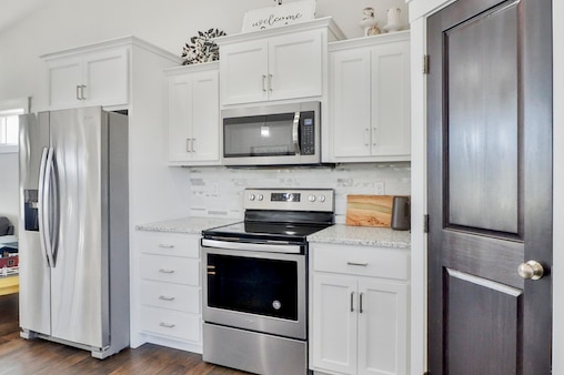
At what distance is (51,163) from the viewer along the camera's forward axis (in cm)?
266

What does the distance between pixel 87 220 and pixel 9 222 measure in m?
2.48

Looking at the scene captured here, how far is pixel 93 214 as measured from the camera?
2.53 m

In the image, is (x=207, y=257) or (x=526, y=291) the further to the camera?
(x=207, y=257)

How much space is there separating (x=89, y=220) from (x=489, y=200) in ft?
8.03

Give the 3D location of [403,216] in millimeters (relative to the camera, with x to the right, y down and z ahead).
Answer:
(791, 191, 2309)

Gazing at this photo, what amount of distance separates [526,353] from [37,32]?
17.4 ft

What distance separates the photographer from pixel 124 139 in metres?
2.71

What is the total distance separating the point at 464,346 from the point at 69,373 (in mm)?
2371

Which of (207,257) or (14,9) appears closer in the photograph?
(207,257)

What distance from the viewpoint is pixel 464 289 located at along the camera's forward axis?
154 cm

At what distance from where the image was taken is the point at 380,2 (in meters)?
2.66

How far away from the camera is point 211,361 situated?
242 centimetres

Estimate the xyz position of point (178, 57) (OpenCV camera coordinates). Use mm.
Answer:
(-886, -1117, 3129)

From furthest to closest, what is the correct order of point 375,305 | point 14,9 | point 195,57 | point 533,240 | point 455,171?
1. point 14,9
2. point 195,57
3. point 375,305
4. point 455,171
5. point 533,240

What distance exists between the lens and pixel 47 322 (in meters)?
2.73

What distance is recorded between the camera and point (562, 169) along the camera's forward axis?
114 cm

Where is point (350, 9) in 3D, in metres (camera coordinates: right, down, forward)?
(0.53, -1.36, 2.77)

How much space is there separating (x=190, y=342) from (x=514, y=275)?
7.02 feet

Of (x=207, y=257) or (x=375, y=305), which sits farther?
(x=207, y=257)

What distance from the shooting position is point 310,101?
8.08 ft

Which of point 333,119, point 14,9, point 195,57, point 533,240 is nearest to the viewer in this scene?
point 533,240

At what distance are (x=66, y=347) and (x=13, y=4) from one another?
12.0ft
